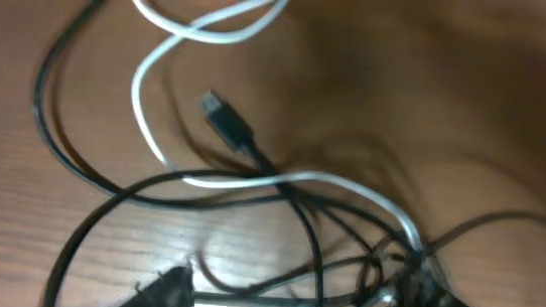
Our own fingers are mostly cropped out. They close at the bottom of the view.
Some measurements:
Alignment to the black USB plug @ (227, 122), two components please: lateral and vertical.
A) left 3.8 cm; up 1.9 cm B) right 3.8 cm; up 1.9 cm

A

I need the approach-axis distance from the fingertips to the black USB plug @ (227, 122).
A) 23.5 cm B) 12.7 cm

B

